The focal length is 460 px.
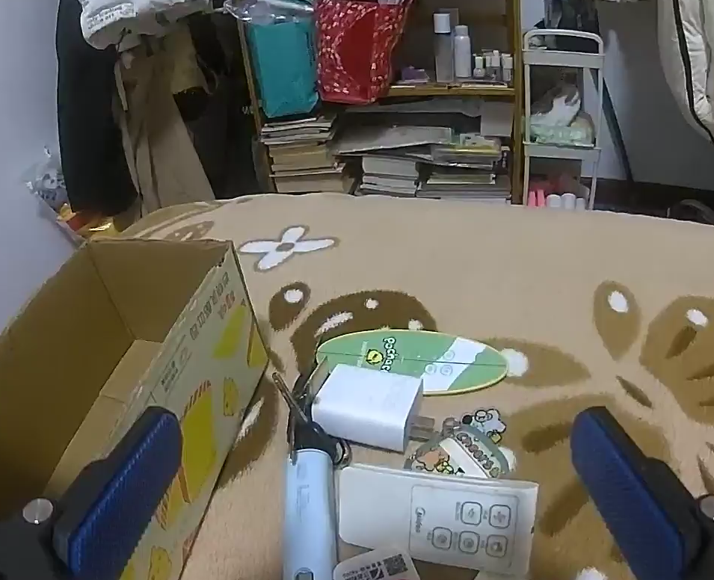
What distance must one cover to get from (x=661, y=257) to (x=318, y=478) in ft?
1.32

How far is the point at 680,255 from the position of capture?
0.41 meters

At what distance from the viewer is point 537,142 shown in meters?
1.02

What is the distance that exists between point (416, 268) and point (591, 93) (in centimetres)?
98.8

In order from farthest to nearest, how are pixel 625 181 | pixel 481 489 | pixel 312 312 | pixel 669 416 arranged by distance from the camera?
pixel 625 181, pixel 312 312, pixel 669 416, pixel 481 489

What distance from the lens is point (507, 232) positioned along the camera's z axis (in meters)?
0.48

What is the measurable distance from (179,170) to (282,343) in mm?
965

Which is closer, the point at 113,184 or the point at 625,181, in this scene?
the point at 113,184

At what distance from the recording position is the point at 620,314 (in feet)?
1.15

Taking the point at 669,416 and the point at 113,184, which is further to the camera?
the point at 113,184

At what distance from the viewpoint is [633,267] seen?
40.1cm

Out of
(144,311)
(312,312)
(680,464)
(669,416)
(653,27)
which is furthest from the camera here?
(653,27)

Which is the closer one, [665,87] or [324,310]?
[324,310]

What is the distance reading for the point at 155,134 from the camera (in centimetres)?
109.7

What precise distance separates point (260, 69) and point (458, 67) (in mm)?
503

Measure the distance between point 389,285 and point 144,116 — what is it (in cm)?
96.7

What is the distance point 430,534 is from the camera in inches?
8.51

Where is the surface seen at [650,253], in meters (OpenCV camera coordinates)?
(0.310, -0.037, 0.417)

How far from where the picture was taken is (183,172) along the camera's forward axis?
1.17 meters

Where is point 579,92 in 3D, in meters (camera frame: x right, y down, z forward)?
(0.593, -0.530, 1.055)

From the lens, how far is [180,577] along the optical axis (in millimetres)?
230

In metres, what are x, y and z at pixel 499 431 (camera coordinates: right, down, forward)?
(0.094, 0.095, 0.288)

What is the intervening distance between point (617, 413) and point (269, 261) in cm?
36.2
